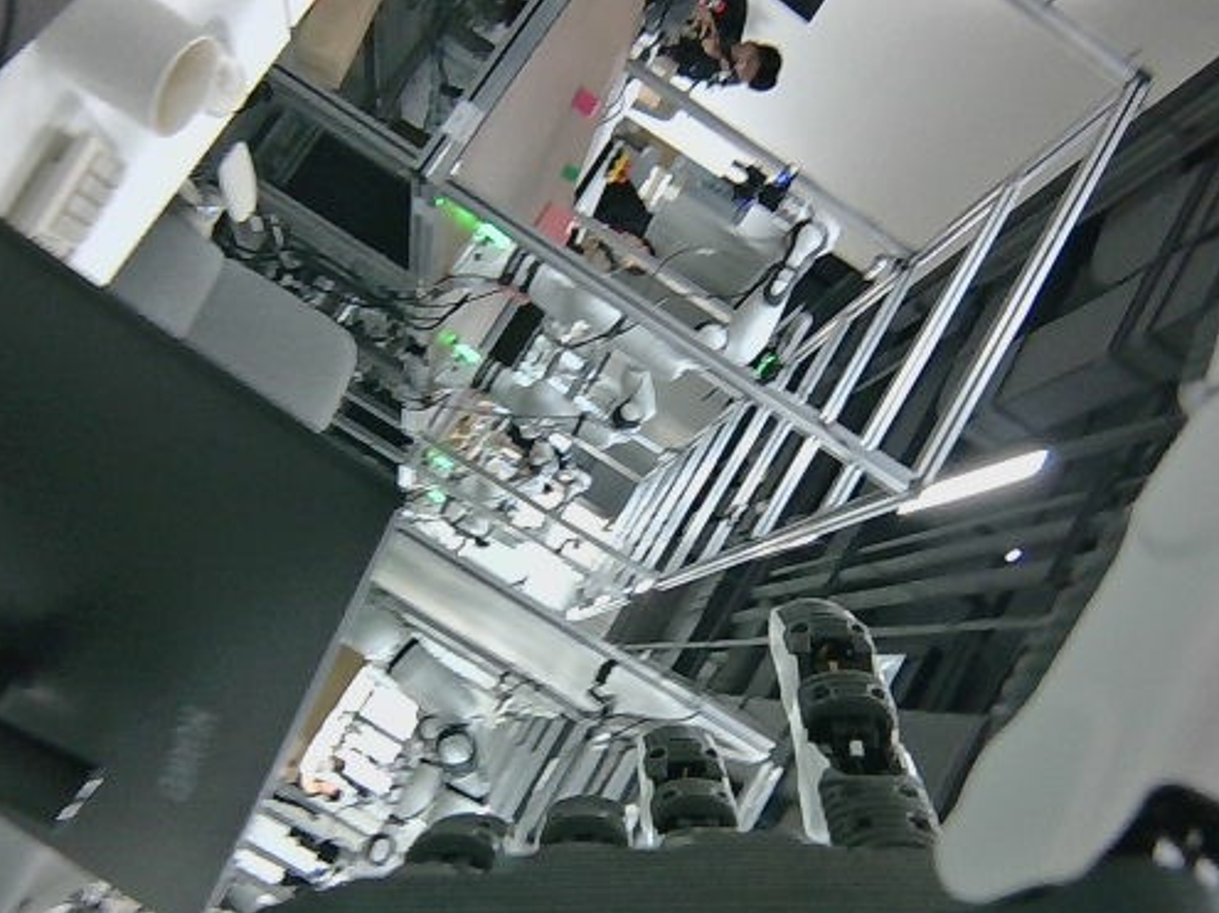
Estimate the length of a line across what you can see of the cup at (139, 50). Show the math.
Actual size ≈ 7.7 cm
Edges: (107, 99), (169, 7)
Apparent size = √((169 - 107)² + (99 - 7)²) = 111 px
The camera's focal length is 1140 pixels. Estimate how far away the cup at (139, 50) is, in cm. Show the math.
Depth = focal length × actual size / apparent size = 1140 × 7.7 / 111 = 79.1 cm
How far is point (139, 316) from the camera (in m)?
0.49
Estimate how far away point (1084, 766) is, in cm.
9.7
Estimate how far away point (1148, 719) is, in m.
0.10
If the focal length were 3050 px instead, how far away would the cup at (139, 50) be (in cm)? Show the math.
Depth = focal length × actual size / apparent size = 3050 × 7.7 / 111 = 211.6 cm
